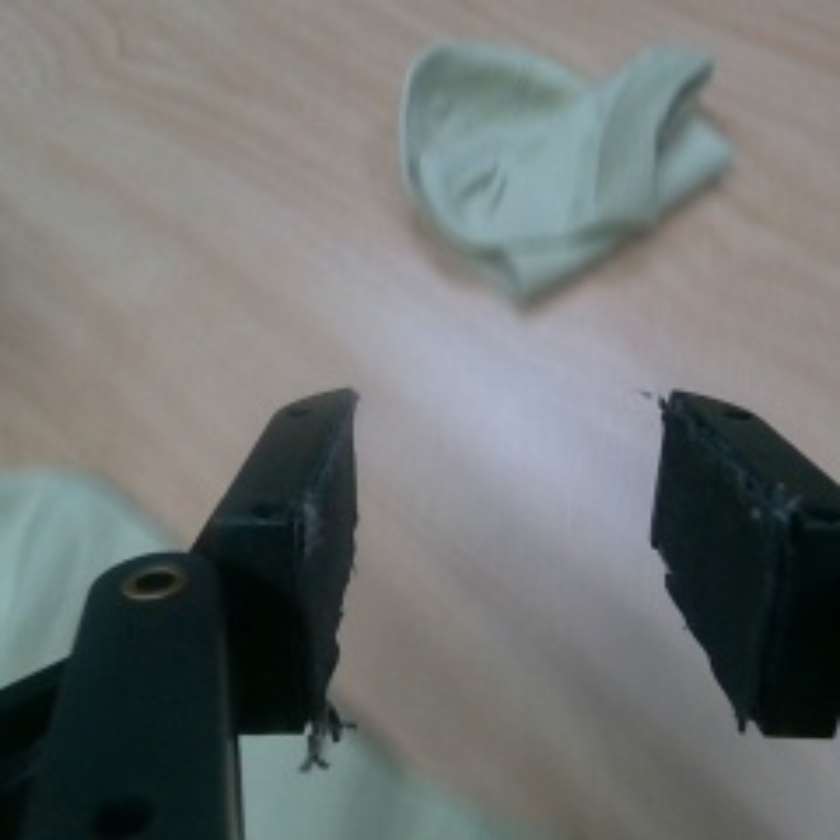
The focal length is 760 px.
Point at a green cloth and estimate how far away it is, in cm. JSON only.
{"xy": [554, 162], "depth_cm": 22.6}
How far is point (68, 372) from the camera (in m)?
0.22
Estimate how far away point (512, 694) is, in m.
0.16
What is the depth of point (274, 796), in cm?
15.9
